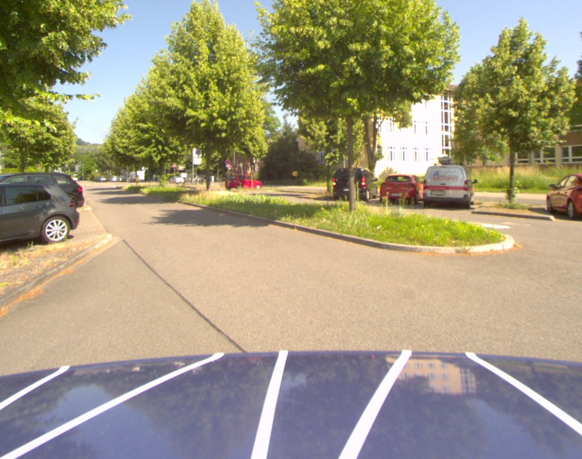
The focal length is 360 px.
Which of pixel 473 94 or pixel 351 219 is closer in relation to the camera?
pixel 351 219

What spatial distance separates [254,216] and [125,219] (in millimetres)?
5347

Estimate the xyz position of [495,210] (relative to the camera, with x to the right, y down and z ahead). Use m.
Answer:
(7.56, -0.76, 13.75)

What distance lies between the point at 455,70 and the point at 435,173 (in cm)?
737

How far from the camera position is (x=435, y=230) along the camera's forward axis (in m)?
7.93

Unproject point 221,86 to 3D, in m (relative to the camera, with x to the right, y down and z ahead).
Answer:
(-3.38, -6.86, 16.58)

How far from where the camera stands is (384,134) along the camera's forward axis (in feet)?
143

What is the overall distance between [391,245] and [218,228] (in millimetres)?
5407

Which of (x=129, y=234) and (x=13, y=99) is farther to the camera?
(x=129, y=234)

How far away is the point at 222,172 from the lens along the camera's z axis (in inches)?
2614

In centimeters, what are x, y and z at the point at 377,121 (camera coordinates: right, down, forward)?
(918, -1156, 3786)

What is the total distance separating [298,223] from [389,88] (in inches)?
165

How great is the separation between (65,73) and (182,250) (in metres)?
4.09

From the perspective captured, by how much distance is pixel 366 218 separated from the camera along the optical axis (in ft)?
30.4

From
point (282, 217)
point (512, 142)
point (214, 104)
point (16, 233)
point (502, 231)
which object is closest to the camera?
point (16, 233)

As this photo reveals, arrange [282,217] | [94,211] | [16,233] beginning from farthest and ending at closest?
[94,211] > [282,217] > [16,233]

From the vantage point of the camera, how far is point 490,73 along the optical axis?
1247 cm

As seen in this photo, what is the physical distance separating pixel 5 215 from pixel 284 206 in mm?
8826

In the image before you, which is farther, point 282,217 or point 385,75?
point 282,217

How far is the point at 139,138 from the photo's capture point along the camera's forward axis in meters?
25.5

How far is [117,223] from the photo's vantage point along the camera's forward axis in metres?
12.5

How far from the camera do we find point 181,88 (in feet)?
53.2

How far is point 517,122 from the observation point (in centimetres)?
1242
